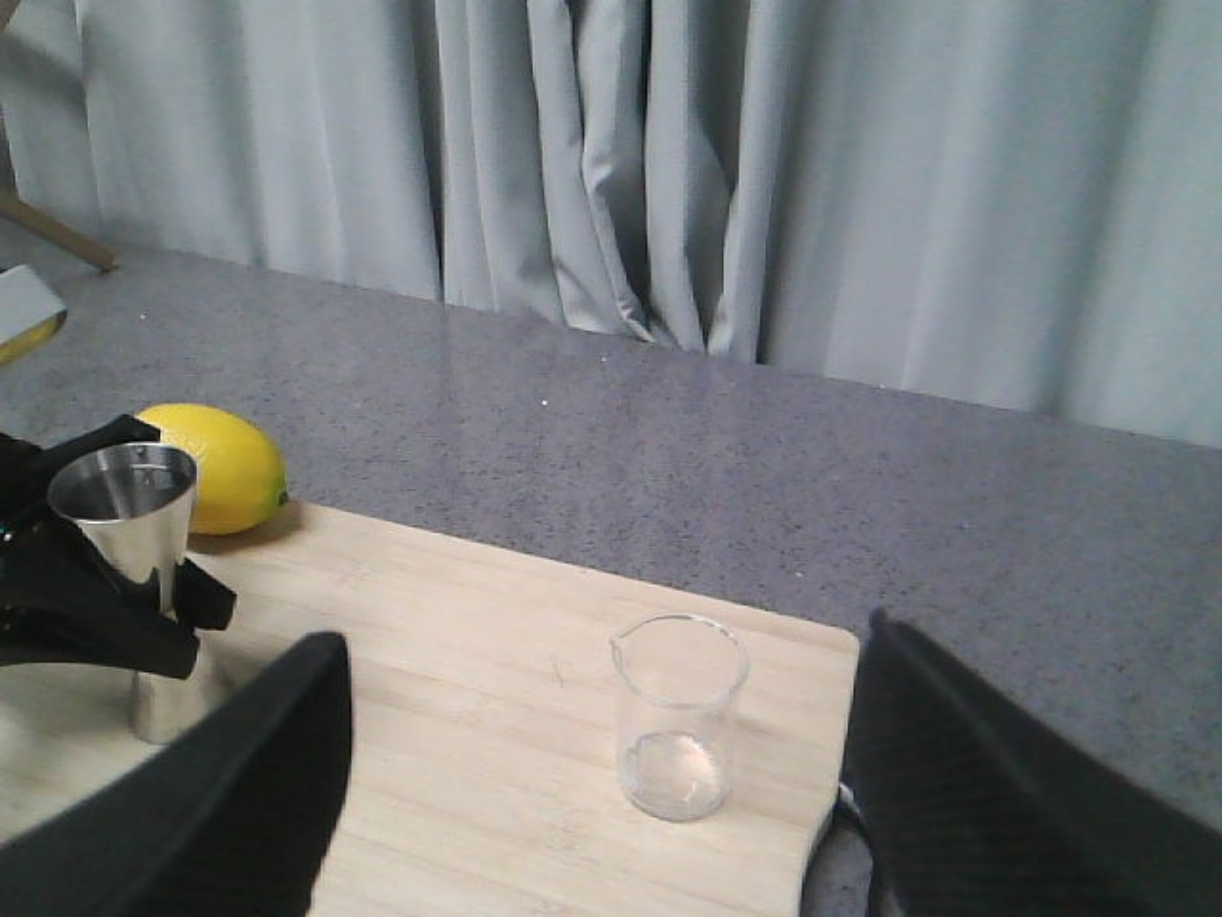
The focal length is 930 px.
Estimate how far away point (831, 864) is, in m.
0.352
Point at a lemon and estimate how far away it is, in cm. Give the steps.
Location: (239, 459)
Edges: (194, 404), (251, 525)
Apparent size = sqrt((251 - 194)**2 + (525 - 404)**2) = 134 px
Real size ~ 6.6 cm
Depth = focal length * real size / apparent size = 930 * 6.6 / 134 = 45.8 cm
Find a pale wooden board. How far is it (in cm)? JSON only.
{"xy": [485, 807], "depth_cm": 34.7}
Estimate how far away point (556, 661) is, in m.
0.414
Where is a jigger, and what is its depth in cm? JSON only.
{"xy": [128, 495], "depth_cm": 34.7}
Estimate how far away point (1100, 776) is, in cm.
8.2
